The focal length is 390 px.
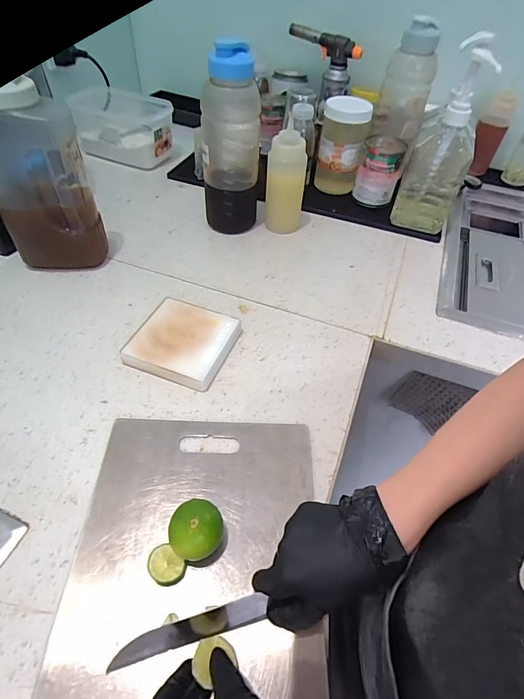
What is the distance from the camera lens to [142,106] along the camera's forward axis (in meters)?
0.858

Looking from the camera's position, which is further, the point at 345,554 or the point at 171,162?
the point at 171,162

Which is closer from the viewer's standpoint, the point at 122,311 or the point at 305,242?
the point at 122,311

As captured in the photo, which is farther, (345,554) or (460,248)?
(460,248)

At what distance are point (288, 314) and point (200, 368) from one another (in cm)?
17.3

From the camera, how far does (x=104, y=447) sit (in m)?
0.432

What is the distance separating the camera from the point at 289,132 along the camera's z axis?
60.9cm

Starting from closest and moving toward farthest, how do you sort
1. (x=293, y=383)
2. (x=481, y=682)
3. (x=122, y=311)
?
(x=481, y=682), (x=293, y=383), (x=122, y=311)

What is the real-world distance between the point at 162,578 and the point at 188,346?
0.269 meters

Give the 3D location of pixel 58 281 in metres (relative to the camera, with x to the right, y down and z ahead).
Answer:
(-0.317, -0.107, 0.602)

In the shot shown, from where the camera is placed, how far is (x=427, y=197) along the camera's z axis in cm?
70.8

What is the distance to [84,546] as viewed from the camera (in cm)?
36.5

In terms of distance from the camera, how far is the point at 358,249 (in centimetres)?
70.2

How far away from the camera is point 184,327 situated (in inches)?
20.82

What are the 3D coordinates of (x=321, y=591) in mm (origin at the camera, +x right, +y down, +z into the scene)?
(46, 189, 300)

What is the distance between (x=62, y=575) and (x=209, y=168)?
579mm

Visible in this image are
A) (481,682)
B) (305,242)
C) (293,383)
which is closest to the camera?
(481,682)

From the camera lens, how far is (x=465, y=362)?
547 mm

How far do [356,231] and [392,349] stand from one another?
0.282 meters

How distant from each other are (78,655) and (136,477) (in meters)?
0.148

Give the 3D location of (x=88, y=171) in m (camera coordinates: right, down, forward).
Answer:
(-0.372, -0.382, 0.827)

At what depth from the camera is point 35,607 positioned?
0.334 meters

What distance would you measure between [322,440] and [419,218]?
20.11 inches
